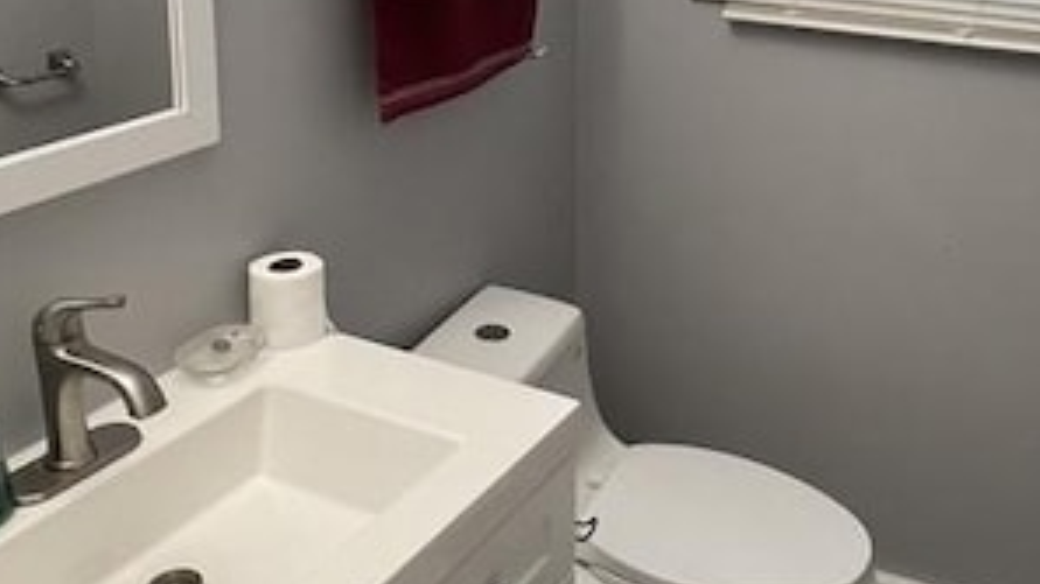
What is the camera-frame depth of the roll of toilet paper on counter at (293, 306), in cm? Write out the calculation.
Edges: (286, 250), (286, 351)
Physical size parallel to the image plane ~ 12.4 cm
Size in the image = 351 - 250 = 101 px
Focal length ~ 1220 px
Distance from the camera = focal length * physical size / size in the image = 1220 * 12.4 / 101 = 149.8 cm
